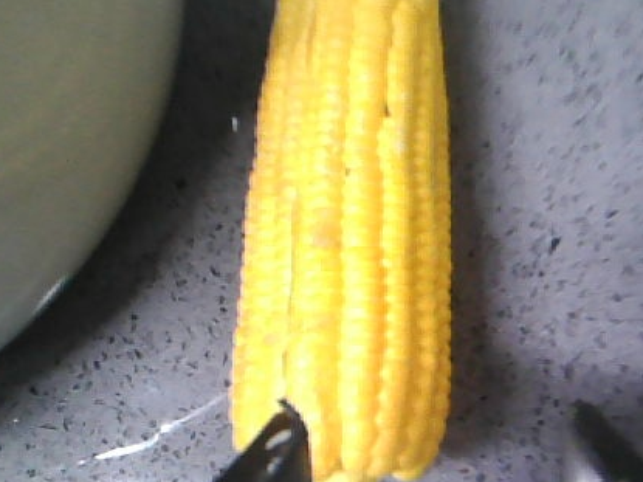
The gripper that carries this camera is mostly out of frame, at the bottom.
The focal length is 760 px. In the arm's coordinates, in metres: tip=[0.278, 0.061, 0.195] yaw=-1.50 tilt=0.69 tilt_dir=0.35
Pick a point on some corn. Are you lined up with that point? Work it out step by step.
Corn: pixel (341, 337)
Spot straight below the gripper: (507, 469)
Gap right in the picture ≈ -0.028 m
Gap up in the picture ≈ 0.027 m
Picture right, in the arm's axes = (cos(yaw), sin(yaw)) = (cos(-1.50), sin(-1.50)) = (0.071, -0.997)
Picture up, in the arm's axes = (-sin(yaw), cos(yaw)) = (0.997, 0.071)
Move = gap right × picture right + gap up × picture up = -0.028 × (0.071, -0.997) + 0.027 × (0.997, 0.071) = (0.025, 0.030) m
New position = tip + move = (0.278, 0.061) + (0.025, 0.030) = (0.303, 0.091) m
Distance to move = √(0.025² + 0.030²) = 0.039 m
Lined up (within 0.02 m)? 0.039 ≥ 0.02, so no
